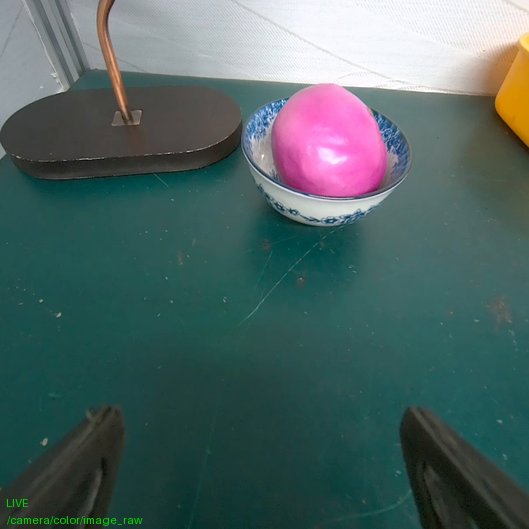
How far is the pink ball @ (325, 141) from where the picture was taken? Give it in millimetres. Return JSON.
{"estimate_mm": 173}

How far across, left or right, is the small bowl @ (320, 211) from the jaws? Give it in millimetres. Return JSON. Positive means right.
{"right_mm": 35}

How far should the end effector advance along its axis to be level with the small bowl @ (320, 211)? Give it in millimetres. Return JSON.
{"estimate_mm": 112}

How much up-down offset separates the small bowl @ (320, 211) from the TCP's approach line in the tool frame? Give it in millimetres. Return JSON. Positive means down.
{"down_mm": -29}

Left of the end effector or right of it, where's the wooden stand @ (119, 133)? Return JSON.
{"estimate": "left"}

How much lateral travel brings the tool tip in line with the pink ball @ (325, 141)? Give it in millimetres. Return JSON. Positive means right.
{"right_mm": 36}

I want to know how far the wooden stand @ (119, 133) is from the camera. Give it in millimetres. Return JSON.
{"estimate_mm": 266}

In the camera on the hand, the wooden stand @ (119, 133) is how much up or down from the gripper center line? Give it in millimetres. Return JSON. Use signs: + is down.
{"down_mm": -60}

